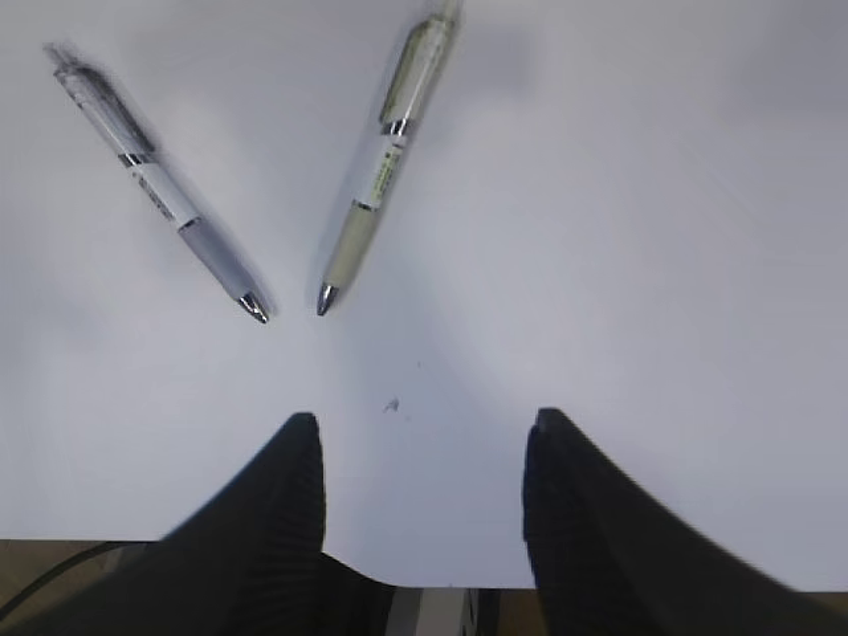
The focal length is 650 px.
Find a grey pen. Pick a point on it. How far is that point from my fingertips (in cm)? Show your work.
Where the fingertips would meet: at (420, 429), depth: about 12.1 cm
Grey pen: at (86, 85), depth: about 28.3 cm
Forward = object depth - fingertip depth = 28.3 - 12.1 = 16.2 cm
Right of the fingertips: about -14.5 cm
Down from the fingertips: about -11.5 cm
Total distance = sqrt(forward^2 + right^2 + down^2) = sqrt(16.2^2 + (-14.5)^2 + (-11.5)^2) = 24.6 cm
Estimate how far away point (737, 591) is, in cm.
6.6
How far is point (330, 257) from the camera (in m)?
0.292
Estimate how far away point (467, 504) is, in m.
0.316
